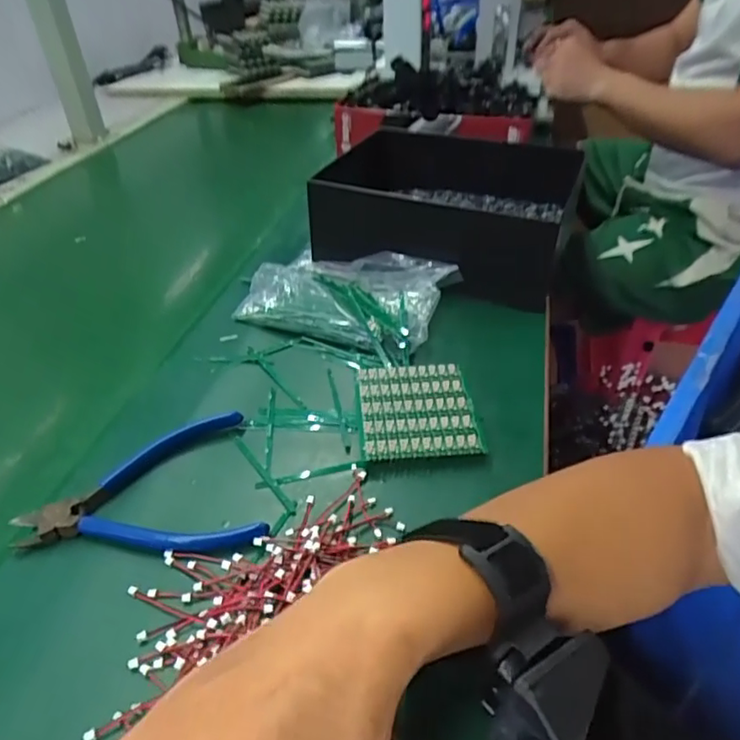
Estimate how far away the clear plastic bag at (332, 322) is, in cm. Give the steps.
Edges: (253, 274), (434, 312)
Physical size parallel to the image plane ≈ 16.4 cm
Size in the image = √((434 − 253)² + (312 − 274)²) = 185 px
Focal length ≈ 580 px
Depth = focal length × physical size ÷ size in the image = 580 × 16.4 ÷ 185 = 51.4 cm
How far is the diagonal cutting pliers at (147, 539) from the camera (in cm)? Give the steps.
Edges: (18, 547), (242, 416)
Physical size parallel to the image plane ≈ 15.9 cm
Size in the image = √((242 − 18)² + (547 − 416)²) = 259 px
Depth = focal length × physical size ÷ size in the image = 580 × 15.9 ÷ 259 = 35.6 cm
